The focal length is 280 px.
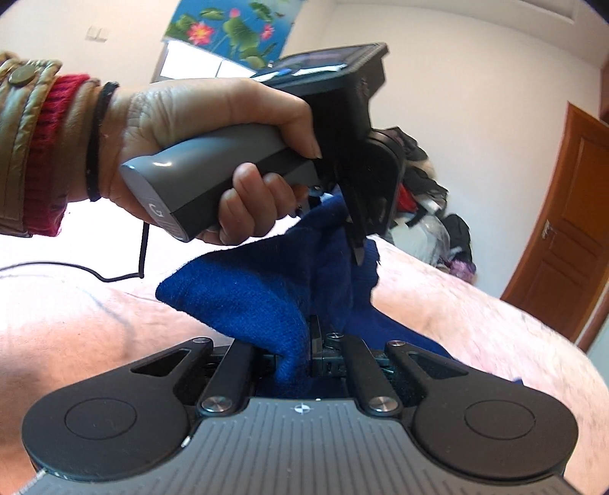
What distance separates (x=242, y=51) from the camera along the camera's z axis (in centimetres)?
206.3

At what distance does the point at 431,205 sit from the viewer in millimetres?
1932

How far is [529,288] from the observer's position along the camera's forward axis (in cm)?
183.3

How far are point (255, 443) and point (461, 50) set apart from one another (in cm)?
309.4

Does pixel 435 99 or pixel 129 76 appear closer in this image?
pixel 129 76

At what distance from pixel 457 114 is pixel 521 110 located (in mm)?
643

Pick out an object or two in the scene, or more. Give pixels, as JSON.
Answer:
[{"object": "red cuff", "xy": [42, 152]}, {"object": "garment", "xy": [247, 293]}, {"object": "black cord", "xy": [112, 280]}]

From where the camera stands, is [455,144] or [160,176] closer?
[160,176]

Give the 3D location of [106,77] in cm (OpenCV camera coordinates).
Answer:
(-139.2, -126.1, 136.1)

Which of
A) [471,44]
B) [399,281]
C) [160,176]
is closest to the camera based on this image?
[160,176]

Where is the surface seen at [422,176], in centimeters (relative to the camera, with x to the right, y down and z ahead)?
(94.0, -60.3, 200.1)

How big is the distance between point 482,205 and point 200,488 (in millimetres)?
2585

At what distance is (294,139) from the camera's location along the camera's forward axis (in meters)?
0.146

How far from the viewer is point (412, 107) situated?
7.381 feet

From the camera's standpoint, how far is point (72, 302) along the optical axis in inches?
9.11

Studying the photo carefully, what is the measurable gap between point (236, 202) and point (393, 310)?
1.316 ft

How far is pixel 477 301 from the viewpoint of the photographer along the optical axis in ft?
2.079

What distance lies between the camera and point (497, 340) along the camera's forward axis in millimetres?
469
